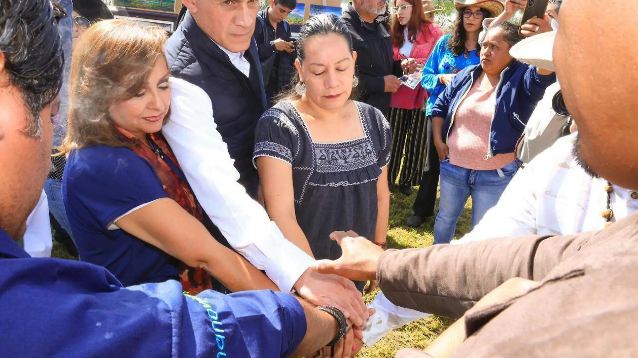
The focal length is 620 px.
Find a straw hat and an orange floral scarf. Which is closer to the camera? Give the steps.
Straw hat: at (536, 50), depth ≈ 174.6 cm
Orange floral scarf: at (175, 193), depth ≈ 152.0 cm
Comparison: 152.0 < 174.6
Answer: orange floral scarf
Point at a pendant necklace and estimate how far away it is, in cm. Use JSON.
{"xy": [608, 210], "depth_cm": 135.7}
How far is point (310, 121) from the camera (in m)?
2.006
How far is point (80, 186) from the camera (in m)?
1.422
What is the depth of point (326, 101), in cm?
202.7
